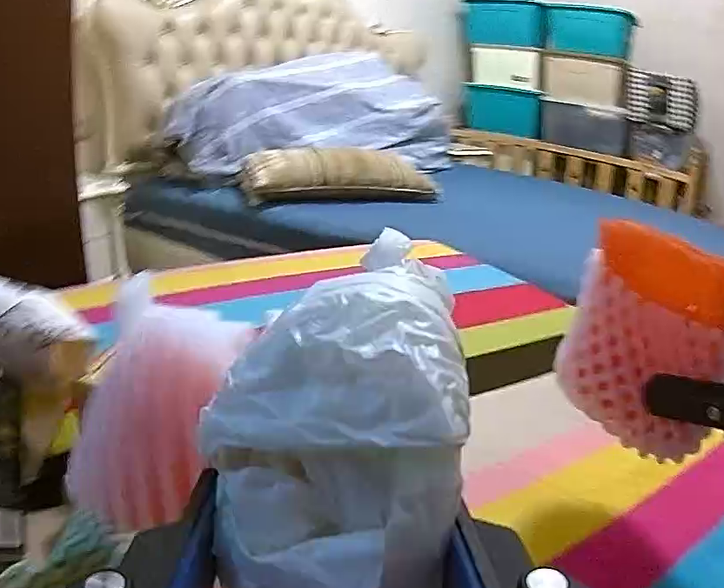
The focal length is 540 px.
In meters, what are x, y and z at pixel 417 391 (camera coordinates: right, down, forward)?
(0.010, 0.017, 0.095)

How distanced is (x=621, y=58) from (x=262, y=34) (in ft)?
7.048

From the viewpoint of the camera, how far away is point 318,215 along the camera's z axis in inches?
54.68

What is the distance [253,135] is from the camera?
1765mm

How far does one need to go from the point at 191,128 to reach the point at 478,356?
1576 mm

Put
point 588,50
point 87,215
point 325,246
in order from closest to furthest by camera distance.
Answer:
point 325,246 < point 87,215 < point 588,50

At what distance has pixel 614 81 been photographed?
9.362 ft

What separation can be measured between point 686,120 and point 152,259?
291.3 centimetres

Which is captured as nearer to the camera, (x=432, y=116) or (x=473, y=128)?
(x=432, y=116)

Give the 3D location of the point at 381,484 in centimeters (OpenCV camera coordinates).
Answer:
(0.4, 3.4, 9.2)

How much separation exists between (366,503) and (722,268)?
0.183 m

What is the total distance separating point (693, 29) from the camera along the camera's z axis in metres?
3.031

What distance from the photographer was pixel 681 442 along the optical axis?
0.211 m

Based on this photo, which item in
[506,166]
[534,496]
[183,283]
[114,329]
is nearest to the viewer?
[534,496]

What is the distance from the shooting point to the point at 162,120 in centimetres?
184.2

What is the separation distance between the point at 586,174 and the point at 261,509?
11.319 ft

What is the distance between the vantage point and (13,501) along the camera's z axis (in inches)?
7.22

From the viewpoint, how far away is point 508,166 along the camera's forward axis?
137.36 inches

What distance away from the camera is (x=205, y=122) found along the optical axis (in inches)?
67.14

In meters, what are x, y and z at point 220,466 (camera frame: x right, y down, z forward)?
(-0.028, 0.034, 0.101)

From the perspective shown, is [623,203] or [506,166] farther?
[506,166]

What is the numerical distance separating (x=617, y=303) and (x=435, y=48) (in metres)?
3.536

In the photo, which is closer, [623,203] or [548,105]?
[623,203]
